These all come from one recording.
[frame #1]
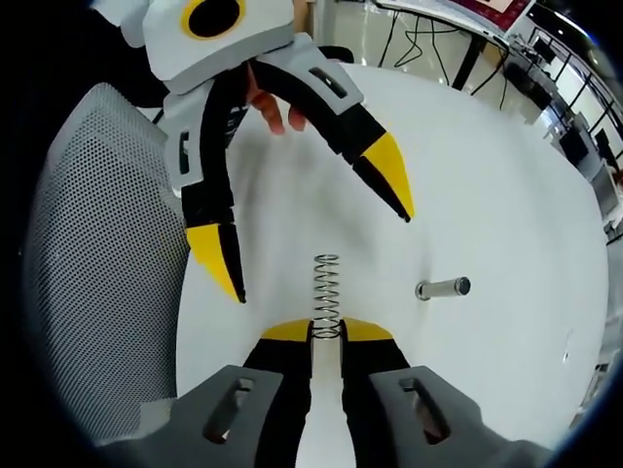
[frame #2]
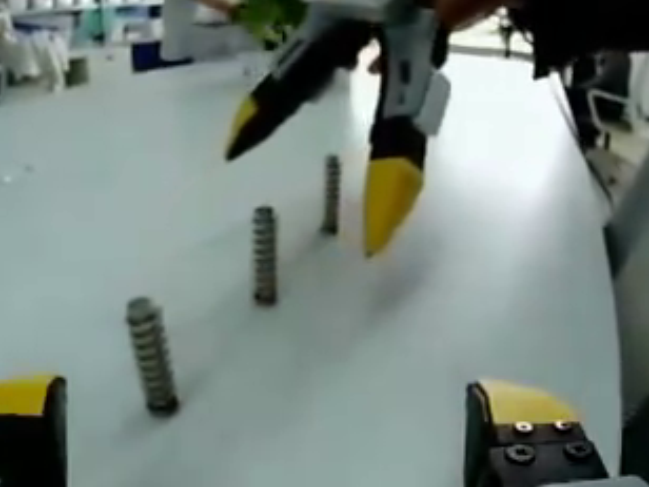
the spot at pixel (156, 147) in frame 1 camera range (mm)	139
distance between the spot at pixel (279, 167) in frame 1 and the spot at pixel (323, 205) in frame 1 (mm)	63
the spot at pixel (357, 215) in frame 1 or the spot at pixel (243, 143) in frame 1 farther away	spot at pixel (243, 143) in frame 1
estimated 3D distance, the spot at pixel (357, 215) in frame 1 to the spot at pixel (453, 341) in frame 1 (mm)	147
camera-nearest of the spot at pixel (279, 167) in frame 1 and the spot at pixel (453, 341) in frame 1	spot at pixel (453, 341) in frame 1
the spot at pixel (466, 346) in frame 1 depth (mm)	132
